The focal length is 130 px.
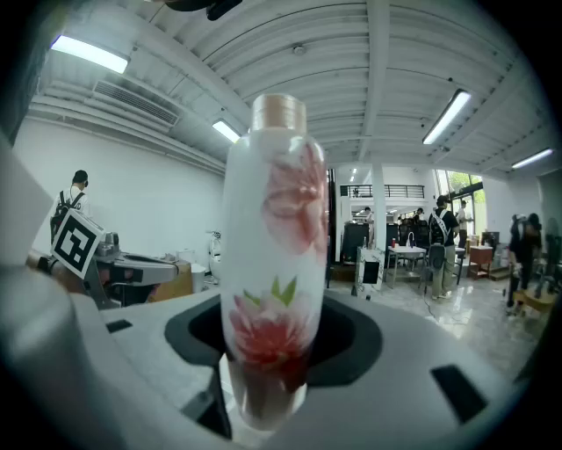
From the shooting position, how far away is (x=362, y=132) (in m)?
1.75

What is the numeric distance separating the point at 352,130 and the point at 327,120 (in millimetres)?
512

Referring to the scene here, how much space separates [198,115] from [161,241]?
2115 millimetres

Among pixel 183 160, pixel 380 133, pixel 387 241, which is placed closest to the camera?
pixel 380 133

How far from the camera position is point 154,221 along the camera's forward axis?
1776mm

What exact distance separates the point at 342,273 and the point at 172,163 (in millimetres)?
4094

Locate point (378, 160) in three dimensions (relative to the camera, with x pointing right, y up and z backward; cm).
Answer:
(221.3, 137.8, -231.3)

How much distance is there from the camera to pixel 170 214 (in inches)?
81.01

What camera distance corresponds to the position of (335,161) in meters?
2.66

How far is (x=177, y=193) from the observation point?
216.5cm

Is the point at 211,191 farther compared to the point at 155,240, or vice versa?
the point at 211,191

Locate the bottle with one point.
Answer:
[272, 264]

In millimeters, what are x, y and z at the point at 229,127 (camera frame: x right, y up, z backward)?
(-639, 1290, -1505)

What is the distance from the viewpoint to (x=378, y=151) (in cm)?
226.8

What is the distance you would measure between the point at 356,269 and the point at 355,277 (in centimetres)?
21.6

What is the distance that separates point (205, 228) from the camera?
2.78 metres

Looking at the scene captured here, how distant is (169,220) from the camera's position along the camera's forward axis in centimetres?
203.4

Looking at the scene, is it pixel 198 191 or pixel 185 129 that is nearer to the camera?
pixel 185 129
